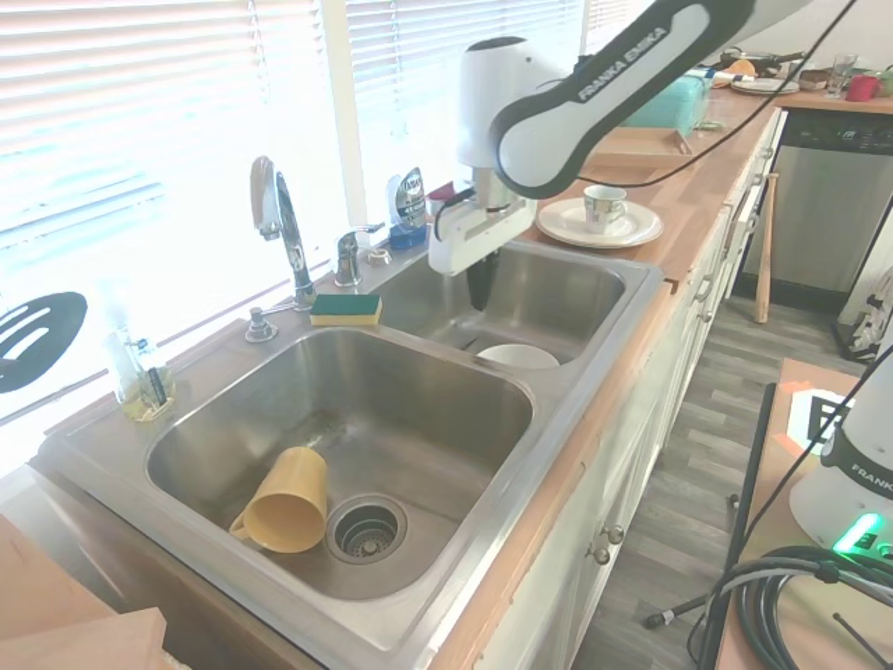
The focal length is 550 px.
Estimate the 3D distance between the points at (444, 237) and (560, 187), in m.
0.163
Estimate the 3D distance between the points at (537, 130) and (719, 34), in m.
0.162
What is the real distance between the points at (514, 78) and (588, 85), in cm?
13.3
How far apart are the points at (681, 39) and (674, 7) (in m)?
0.025
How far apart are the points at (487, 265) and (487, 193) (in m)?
0.129
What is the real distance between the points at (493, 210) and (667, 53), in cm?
27.7
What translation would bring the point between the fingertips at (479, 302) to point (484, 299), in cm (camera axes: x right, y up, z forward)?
0.8, 0.4, -0.7
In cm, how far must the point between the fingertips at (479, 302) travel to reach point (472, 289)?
3.3
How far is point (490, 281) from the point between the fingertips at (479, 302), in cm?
3.8
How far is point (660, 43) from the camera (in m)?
0.461
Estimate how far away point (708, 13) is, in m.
0.441
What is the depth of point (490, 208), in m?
0.696
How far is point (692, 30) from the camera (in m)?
0.450
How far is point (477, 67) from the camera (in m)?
0.595
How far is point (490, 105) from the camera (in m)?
0.609
